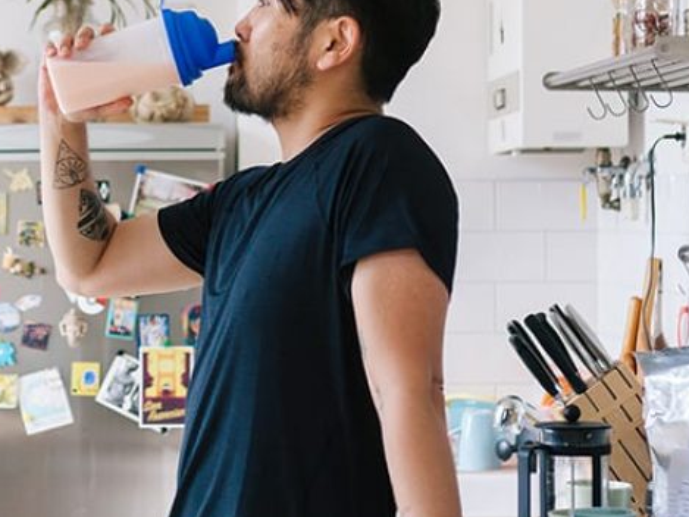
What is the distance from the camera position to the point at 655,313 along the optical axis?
3.30 m

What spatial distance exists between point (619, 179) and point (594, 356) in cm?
100

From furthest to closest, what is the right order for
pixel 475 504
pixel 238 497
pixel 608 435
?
pixel 475 504, pixel 608 435, pixel 238 497

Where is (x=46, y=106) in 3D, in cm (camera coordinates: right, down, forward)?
(-34, -17, 206)

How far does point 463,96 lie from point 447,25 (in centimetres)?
16

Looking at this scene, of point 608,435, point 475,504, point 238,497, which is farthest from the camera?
point 475,504

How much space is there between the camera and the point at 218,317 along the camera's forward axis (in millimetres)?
1835

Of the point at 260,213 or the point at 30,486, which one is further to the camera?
the point at 30,486

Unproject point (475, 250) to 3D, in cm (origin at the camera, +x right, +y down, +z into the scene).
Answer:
(29, -2, 408)

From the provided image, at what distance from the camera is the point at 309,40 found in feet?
6.20

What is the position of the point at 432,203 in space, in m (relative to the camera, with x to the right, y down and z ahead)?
(0.08, -0.05, 1.74)

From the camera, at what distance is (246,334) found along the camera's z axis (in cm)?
176

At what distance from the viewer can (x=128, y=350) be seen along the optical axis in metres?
3.87

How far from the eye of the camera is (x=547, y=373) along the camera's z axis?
2.84m

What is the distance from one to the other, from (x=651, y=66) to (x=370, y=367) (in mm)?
900

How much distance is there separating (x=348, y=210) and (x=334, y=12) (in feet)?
0.81

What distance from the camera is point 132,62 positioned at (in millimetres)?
1957

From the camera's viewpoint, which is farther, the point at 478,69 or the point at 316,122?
the point at 478,69

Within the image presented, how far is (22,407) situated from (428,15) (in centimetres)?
219

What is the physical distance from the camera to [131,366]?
3.87m

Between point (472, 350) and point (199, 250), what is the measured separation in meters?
2.04

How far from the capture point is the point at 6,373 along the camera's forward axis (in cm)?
386

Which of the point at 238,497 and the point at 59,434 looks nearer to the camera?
the point at 238,497
